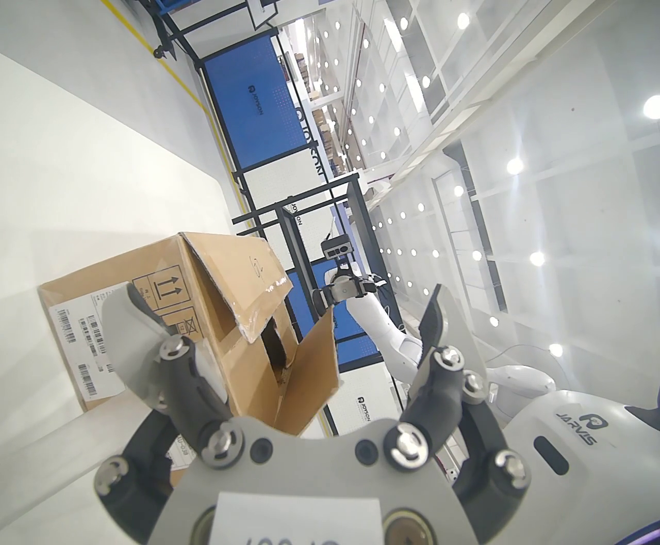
[request] Is the box seen at (221, 346) nearer than 0.5 m to the camera or not?
[reply] yes
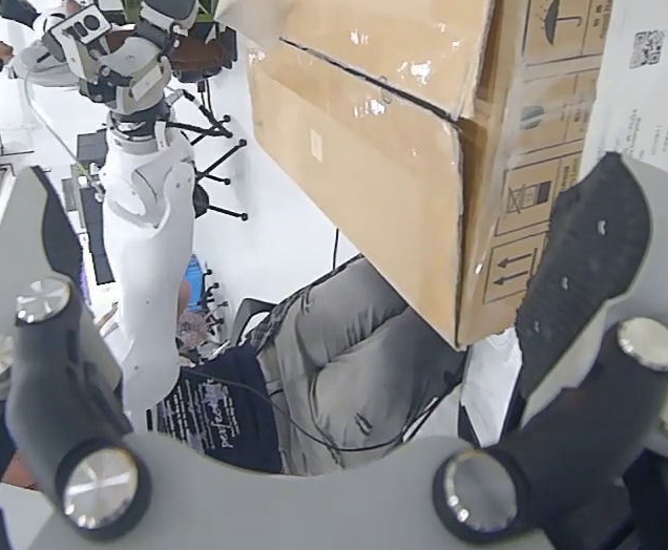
[request] Is the spot at (435, 363) nearer than 0.7 m to the camera or not?
[reply] no
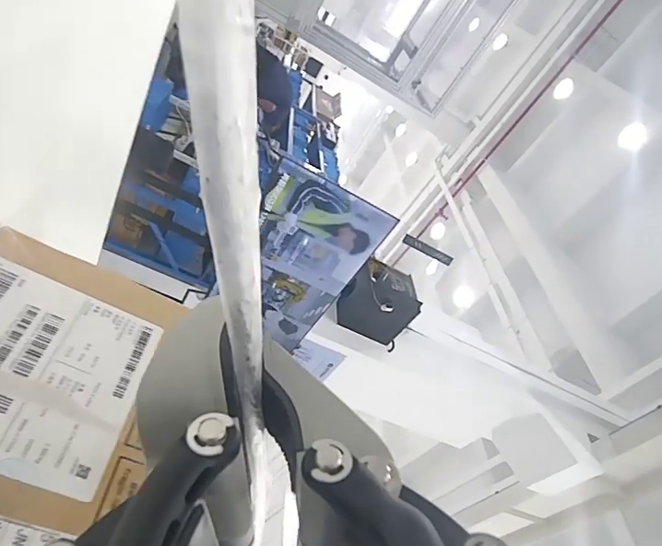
[request] Is the tape seen at (221, 75) nearer than 0.034 m to the camera or not?
[reply] no
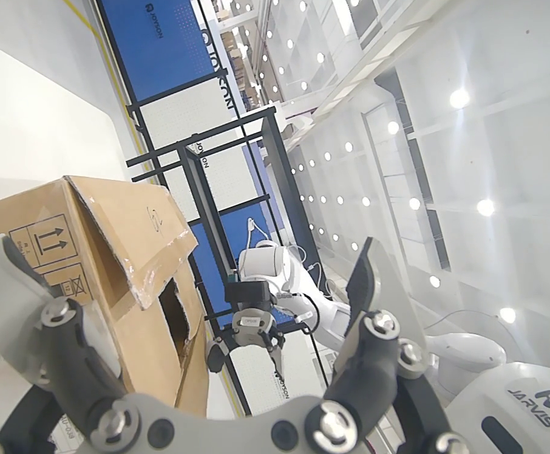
[request] Is the box seen at (71, 247) nearer than 0.1 m to the camera or not?
[reply] no
